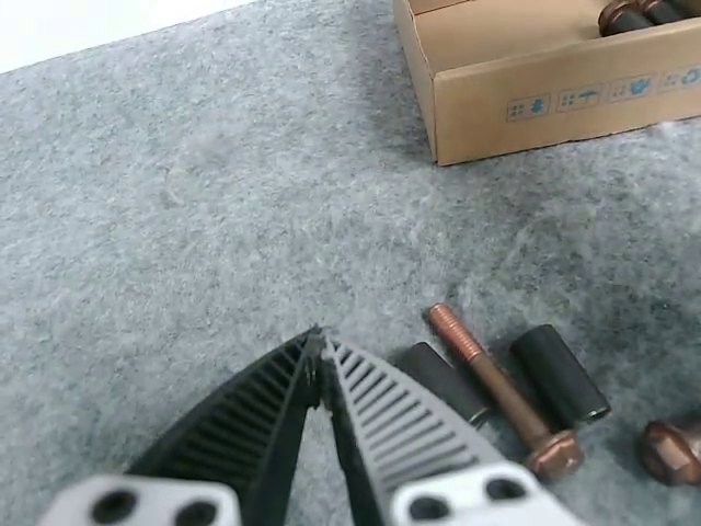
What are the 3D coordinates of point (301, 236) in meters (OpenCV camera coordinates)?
(-0.024, -0.013, 0.239)

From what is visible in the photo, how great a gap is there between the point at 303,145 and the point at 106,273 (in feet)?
0.408

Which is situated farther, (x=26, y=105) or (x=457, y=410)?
(x=26, y=105)

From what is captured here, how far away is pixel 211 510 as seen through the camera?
70 millimetres

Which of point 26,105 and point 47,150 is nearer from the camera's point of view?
point 47,150

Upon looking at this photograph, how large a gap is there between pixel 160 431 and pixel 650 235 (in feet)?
0.699

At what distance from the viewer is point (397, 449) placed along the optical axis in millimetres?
86

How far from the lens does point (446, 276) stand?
0.211m

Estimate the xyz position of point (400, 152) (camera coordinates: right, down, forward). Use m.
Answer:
(0.026, -0.058, 0.260)

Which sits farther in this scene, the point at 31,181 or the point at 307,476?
the point at 31,181

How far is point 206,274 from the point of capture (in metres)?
0.238

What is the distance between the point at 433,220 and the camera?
22.9cm

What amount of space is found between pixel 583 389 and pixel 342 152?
0.168 metres

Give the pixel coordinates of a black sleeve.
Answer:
(443, 380)

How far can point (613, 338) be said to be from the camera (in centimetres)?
18.2

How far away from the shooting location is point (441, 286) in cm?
20.8

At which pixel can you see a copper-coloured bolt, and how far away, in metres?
(498, 392), 0.171 metres

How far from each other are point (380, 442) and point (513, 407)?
95 mm

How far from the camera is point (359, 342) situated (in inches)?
7.88
